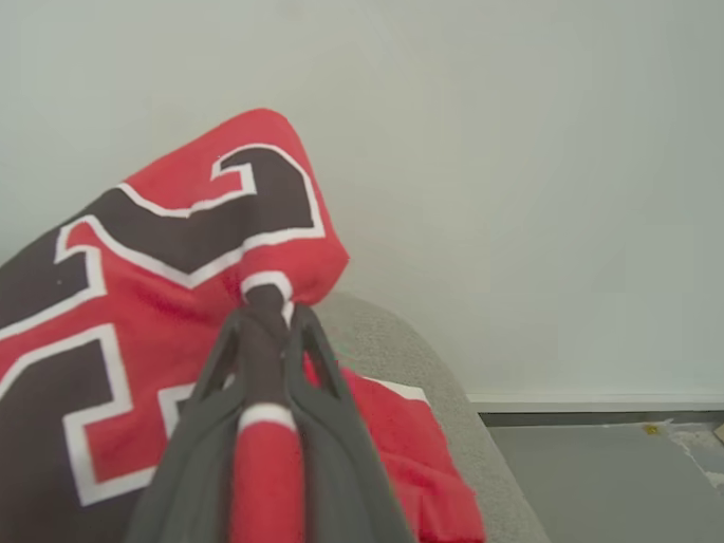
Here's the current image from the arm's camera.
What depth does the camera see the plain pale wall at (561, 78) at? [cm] approx. 44.7 cm
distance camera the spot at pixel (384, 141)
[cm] approx. 43.7 cm
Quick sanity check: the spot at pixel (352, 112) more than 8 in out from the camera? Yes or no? yes
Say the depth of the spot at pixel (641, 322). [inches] approx. 27.0 in
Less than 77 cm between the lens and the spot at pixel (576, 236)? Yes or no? yes
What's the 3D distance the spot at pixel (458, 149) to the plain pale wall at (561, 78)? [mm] approx. 93 mm
